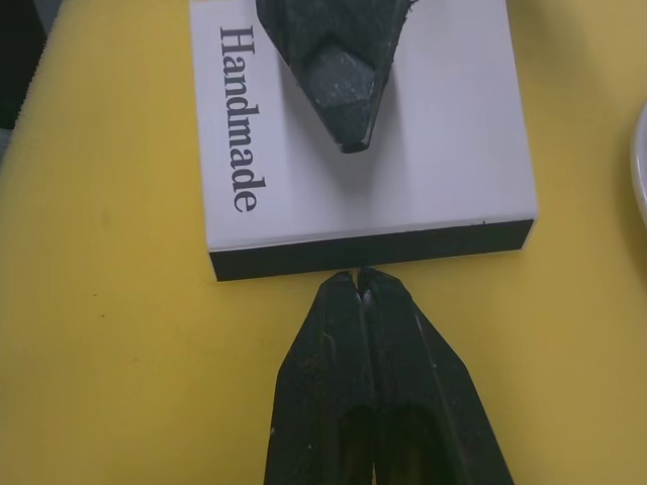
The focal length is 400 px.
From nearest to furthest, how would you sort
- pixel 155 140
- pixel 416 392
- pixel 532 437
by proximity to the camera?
pixel 416 392, pixel 532 437, pixel 155 140

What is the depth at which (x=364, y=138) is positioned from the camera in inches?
2.87

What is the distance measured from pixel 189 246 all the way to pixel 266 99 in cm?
4.4

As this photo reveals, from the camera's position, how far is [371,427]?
0.060 m

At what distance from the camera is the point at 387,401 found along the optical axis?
60 mm

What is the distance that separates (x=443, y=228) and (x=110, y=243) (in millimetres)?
88

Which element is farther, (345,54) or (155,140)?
(155,140)

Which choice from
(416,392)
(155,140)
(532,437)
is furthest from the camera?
(155,140)

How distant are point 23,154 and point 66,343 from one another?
0.199ft

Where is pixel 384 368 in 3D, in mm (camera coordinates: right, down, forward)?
(10, 21, 64)

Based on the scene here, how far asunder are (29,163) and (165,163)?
0.133ft

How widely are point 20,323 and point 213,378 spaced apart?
0.170 ft

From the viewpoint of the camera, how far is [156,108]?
122 millimetres

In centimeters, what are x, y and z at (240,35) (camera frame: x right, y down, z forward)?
(-2.2, -5.4, 10.2)

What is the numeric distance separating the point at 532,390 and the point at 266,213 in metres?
0.079

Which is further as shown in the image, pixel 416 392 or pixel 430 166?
pixel 430 166

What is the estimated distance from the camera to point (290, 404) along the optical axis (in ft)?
0.201

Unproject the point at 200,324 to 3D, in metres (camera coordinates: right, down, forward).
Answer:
(-0.031, 0.021, 0.100)

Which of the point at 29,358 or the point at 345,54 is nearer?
the point at 345,54

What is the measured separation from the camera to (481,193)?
0.096m

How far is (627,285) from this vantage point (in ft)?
0.356

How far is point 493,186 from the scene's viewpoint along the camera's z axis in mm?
97

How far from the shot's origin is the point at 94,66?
5.08 inches
